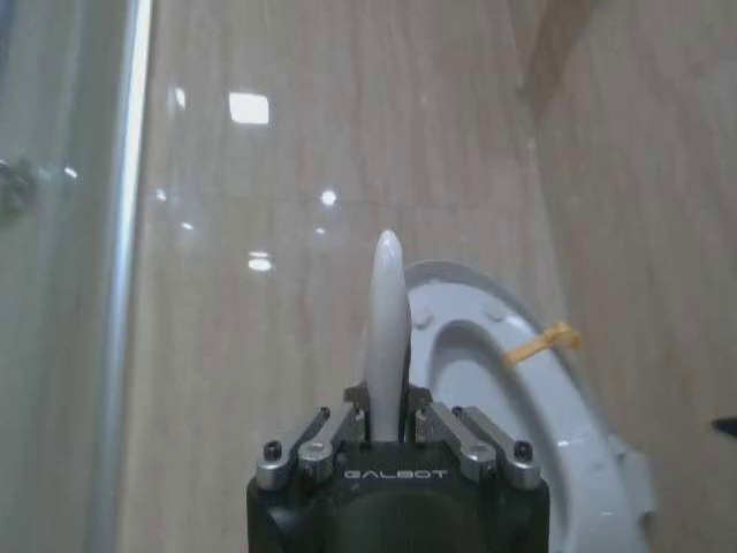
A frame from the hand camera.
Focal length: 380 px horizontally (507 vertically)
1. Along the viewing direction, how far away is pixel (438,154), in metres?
1.079 metres
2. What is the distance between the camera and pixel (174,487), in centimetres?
68.8 centimetres
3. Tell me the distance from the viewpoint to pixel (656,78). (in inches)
31.0 inches
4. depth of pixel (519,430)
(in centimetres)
60.2 centimetres
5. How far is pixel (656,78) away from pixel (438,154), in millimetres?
513 millimetres
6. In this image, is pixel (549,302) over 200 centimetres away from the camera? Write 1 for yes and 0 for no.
0
